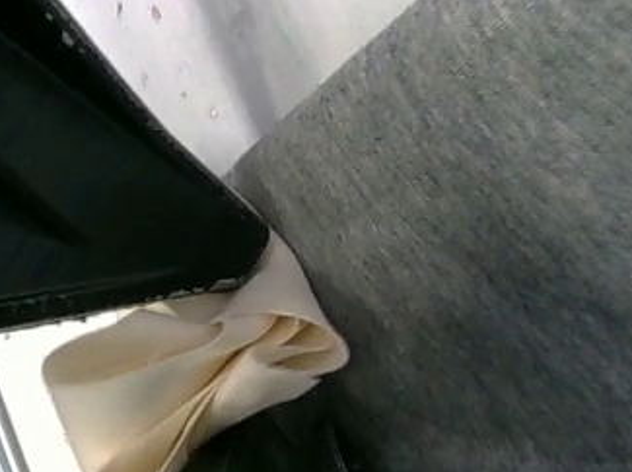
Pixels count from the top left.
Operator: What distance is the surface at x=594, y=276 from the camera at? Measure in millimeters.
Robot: Around 102 millimeters.
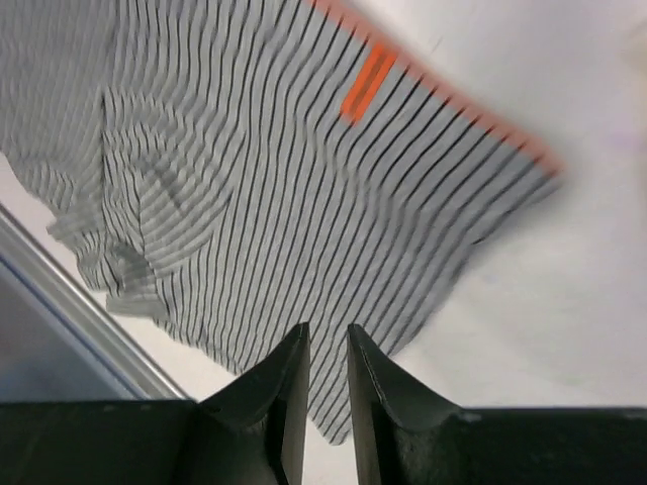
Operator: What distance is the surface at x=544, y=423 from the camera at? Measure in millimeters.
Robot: Around 33 millimeters.
